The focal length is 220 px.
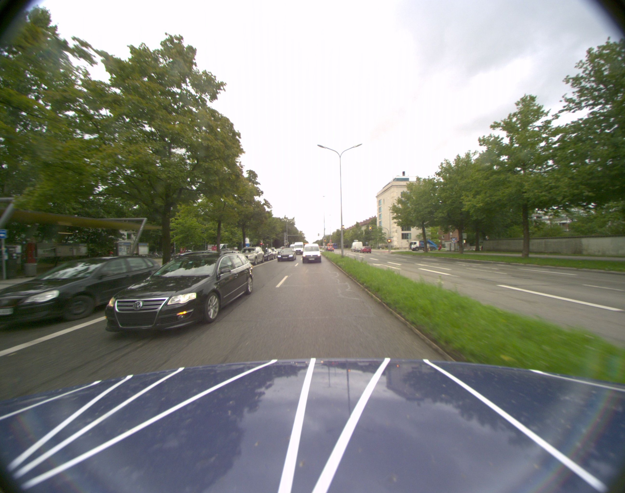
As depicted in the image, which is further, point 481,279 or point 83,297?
point 481,279

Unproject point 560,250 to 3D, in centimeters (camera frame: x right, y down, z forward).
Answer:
(2938, 19, 2616)

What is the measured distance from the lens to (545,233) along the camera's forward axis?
30.3 metres

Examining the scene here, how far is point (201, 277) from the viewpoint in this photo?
20.5 feet

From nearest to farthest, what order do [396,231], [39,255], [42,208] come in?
1. [42,208]
2. [39,255]
3. [396,231]

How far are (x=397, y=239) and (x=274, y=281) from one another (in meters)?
71.2

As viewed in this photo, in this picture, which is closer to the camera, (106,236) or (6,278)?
(6,278)

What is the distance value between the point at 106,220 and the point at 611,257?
43617mm

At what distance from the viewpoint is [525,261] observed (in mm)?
17522

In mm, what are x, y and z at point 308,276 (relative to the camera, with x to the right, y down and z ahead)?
(-306, 1512, 12098)

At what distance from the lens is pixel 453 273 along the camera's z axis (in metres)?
12.2

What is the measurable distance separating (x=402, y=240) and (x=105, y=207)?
73.8 m

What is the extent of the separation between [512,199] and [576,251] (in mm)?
15191

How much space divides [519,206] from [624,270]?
7.92 meters

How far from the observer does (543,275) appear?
11103 millimetres

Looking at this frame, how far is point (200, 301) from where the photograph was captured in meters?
4.13

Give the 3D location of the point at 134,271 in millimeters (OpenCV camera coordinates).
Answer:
(-5952, 761, 7277)

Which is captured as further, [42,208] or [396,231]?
[396,231]

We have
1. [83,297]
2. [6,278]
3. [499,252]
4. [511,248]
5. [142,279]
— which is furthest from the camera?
[511,248]

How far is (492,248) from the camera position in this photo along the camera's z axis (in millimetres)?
35742

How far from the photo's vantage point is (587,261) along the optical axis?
15777 millimetres

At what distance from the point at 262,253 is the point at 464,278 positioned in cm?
1774

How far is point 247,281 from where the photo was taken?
7268 mm
